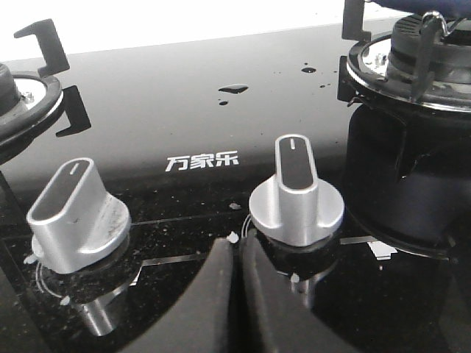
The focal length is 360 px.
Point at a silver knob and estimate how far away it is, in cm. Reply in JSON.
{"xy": [296, 197], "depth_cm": 13.7}
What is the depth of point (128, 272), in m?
0.165
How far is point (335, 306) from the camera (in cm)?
14.1
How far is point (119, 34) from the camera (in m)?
0.553
